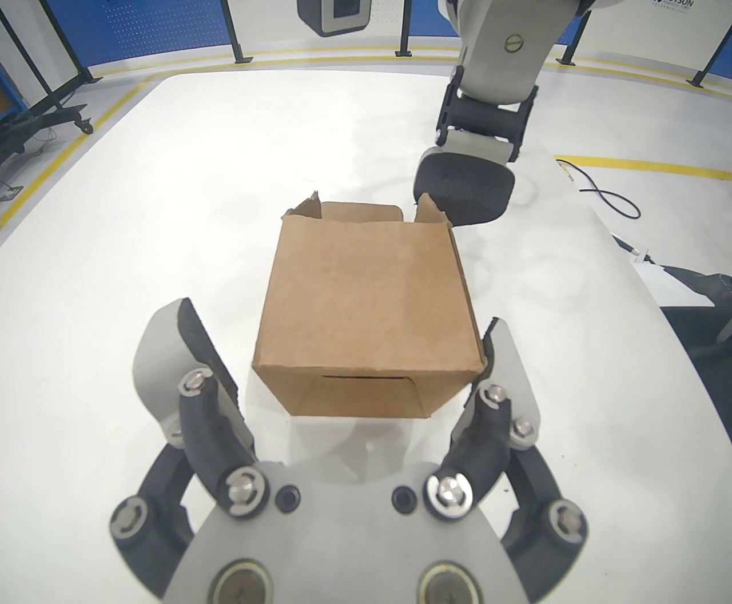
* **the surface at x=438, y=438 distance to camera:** 15.5 centimetres
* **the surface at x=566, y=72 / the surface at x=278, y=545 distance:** 360.0 centimetres
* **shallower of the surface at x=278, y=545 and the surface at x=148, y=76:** the surface at x=278, y=545
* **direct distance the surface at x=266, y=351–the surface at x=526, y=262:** 23.3 centimetres
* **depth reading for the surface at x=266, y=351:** 9.4 centimetres
